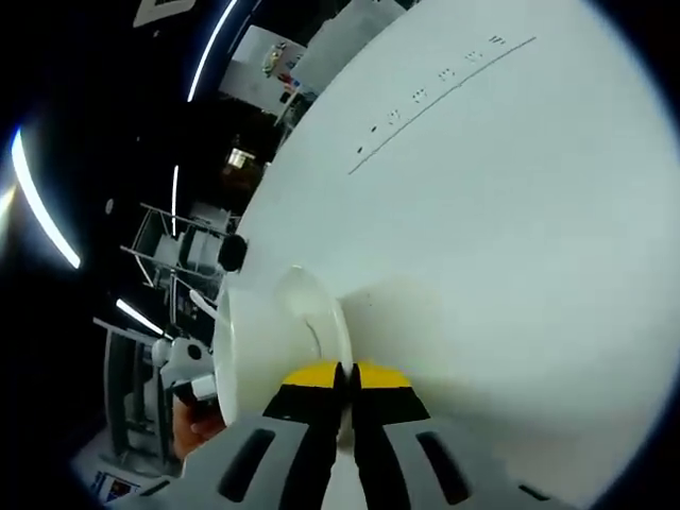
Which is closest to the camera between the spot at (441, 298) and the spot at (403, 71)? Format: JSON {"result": "spot at (441, 298)"}
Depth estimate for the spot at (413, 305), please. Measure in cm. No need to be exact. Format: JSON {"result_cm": 14}
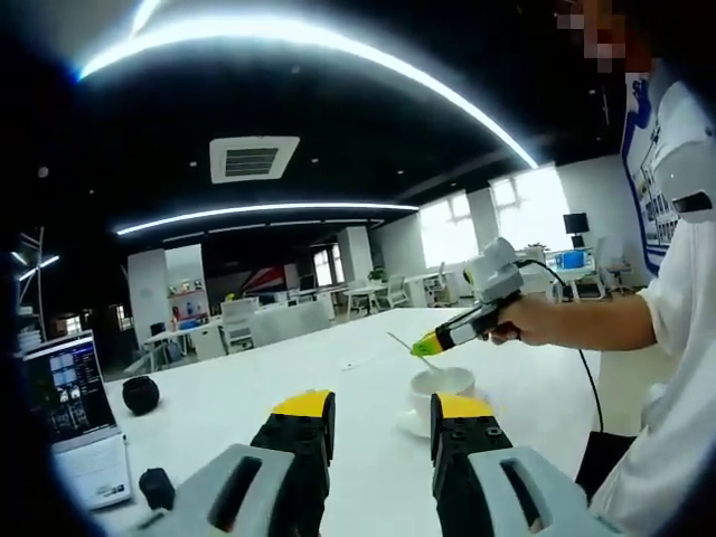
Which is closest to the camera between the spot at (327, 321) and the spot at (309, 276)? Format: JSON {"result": "spot at (327, 321)"}
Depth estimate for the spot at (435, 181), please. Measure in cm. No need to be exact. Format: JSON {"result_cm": 430}
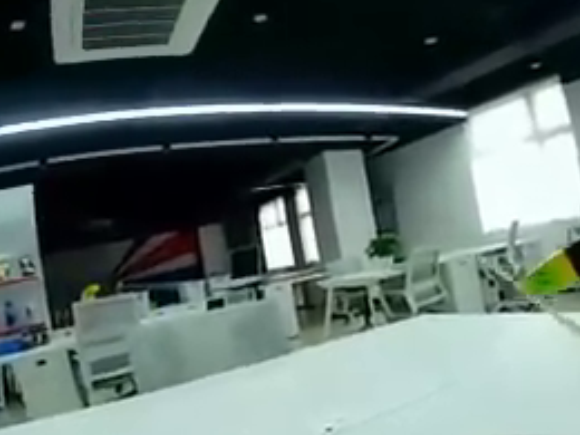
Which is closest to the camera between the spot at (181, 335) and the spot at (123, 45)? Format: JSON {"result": "spot at (181, 335)"}
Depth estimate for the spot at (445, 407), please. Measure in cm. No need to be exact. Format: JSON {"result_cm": 60}
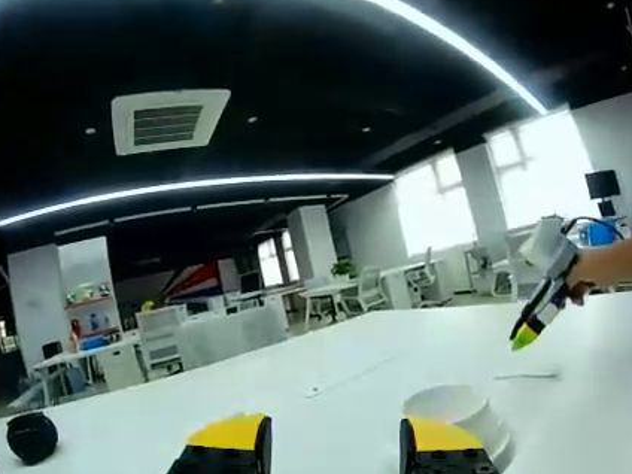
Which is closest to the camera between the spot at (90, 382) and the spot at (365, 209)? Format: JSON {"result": "spot at (90, 382)"}
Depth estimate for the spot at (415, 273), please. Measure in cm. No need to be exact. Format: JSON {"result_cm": 484}
